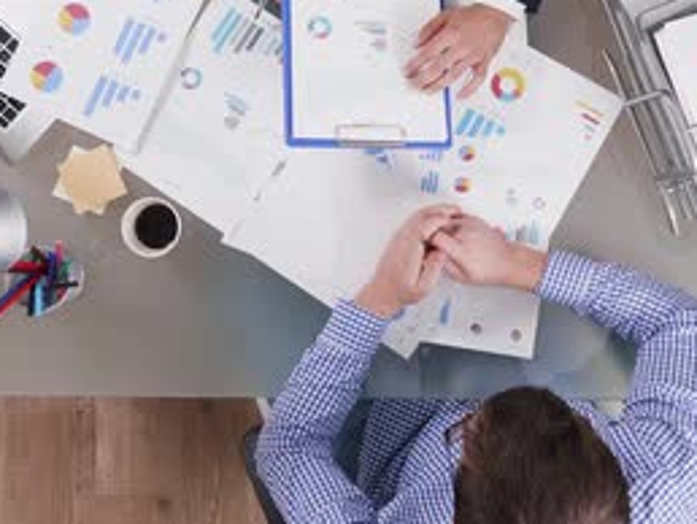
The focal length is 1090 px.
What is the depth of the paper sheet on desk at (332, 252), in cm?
137.5
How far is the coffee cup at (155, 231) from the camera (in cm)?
138.2
